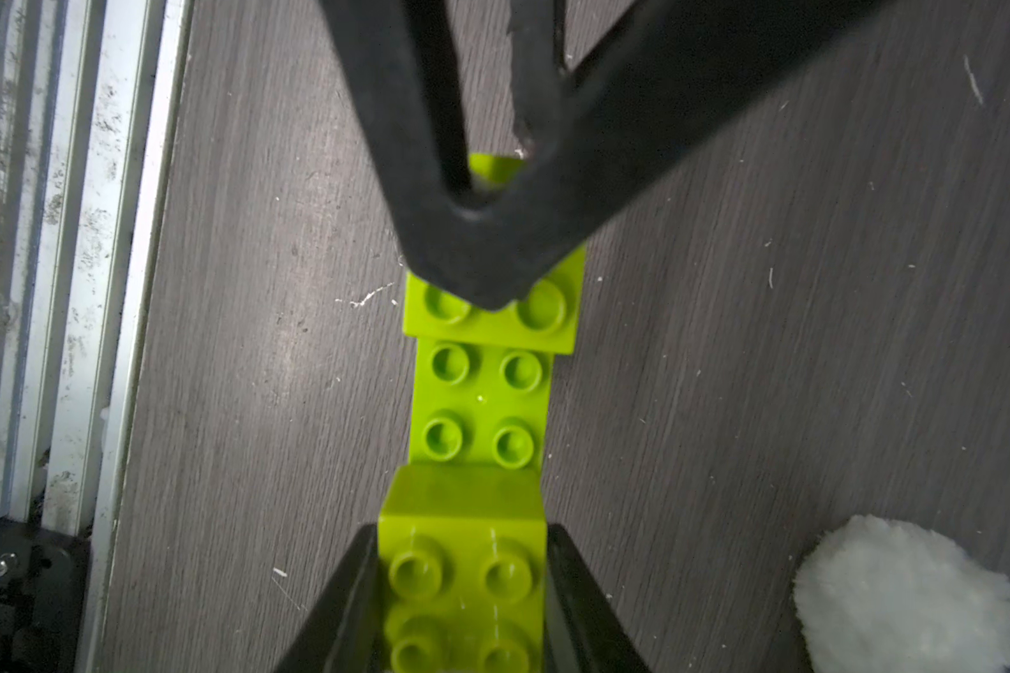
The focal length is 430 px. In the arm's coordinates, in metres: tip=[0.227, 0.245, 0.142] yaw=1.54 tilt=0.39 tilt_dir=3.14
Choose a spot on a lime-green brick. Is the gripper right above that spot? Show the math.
Lime-green brick: pixel (464, 576)
Going straight down, the gripper lands at: (472, 545)
Offset right in the picture ≈ -0.002 m
Offset up in the picture ≈ 0.004 m
Picture right, in the arm's axes = (cos(yaw), sin(yaw)) = (cos(1.54), sin(1.54)) = (0.031, 1.000)
Picture up, in the arm's axes = (-sin(yaw), cos(yaw)) = (-1.000, 0.031)
Move = offset right · picture right + offset up · picture up = -0.002 · (0.031, 1.000) + 0.004 · (-1.000, 0.031) = (-0.004, -0.002) m
New position = tip + move = (0.227, 0.245) + (-0.004, -0.002) = (0.223, 0.243) m
Distance to move = √((-0.004)² + (-0.002)²) = 0.004 m
Lined up (within 0.02 m)? 0.004 < 0.02, so yes
